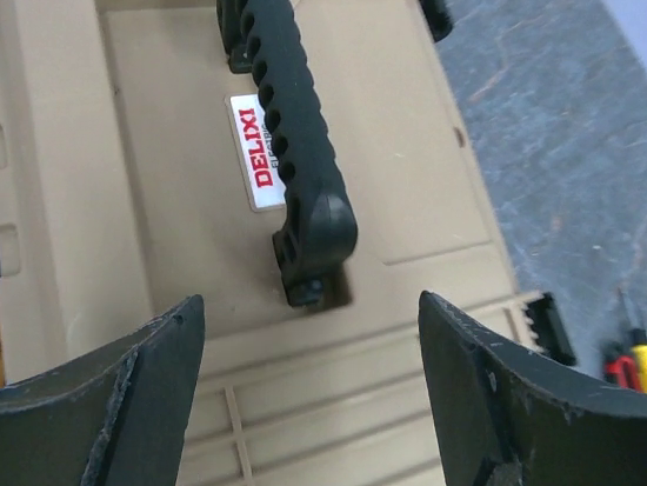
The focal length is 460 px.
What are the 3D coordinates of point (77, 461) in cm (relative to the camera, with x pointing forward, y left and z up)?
(6.9, 3.8, -3.4)

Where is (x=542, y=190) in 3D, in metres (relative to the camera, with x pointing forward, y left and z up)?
(0.520, -0.247, 0.060)

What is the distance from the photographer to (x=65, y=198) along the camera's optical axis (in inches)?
6.96

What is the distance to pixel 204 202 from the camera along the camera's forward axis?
208 mm

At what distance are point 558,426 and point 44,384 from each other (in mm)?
84

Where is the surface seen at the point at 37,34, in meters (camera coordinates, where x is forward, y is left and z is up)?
(0.194, 0.122, 0.089)

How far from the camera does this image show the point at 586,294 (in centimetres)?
49.7

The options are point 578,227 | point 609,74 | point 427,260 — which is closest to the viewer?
point 427,260

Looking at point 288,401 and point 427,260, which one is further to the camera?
point 427,260

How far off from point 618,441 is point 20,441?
0.234ft

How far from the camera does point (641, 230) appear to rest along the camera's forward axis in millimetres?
544

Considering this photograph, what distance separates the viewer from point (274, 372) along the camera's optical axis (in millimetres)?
177

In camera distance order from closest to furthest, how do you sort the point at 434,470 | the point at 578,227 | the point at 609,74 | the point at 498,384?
the point at 498,384
the point at 434,470
the point at 578,227
the point at 609,74

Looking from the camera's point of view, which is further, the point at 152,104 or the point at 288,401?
the point at 152,104

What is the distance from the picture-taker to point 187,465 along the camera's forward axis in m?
0.161

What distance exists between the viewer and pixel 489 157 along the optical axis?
51.3cm

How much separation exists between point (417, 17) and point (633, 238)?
0.440 meters

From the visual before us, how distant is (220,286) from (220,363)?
0.125 ft

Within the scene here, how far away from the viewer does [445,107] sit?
237 mm

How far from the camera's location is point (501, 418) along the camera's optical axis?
0.279ft

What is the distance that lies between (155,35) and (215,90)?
4.0 centimetres

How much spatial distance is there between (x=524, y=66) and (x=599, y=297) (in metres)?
0.289

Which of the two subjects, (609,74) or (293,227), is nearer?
(293,227)
